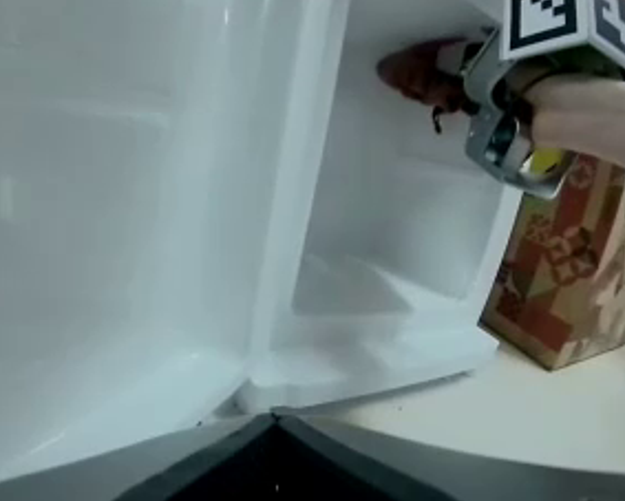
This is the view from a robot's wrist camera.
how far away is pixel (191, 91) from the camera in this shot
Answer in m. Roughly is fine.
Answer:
Its depth is about 0.18 m.
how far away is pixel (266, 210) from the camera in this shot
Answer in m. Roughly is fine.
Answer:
Its depth is about 0.20 m.
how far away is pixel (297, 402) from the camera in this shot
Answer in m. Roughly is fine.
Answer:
Its depth is about 0.24 m.
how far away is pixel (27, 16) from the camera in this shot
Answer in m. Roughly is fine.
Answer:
Its depth is about 0.11 m.
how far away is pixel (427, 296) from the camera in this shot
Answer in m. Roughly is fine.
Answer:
Its depth is about 0.38 m.
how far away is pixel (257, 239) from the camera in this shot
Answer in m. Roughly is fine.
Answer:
Its depth is about 0.20 m.
